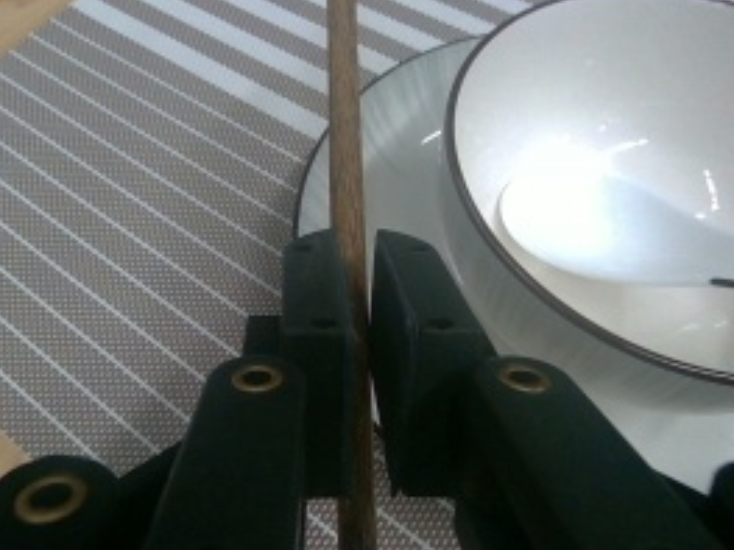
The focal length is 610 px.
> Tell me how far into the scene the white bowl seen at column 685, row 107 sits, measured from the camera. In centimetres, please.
18.2
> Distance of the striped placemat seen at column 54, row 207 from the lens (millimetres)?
216
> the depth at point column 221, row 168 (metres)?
0.229
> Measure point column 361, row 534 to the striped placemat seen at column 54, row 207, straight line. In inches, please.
7.3
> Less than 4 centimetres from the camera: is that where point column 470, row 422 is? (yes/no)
No.
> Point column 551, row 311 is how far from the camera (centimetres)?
12.7
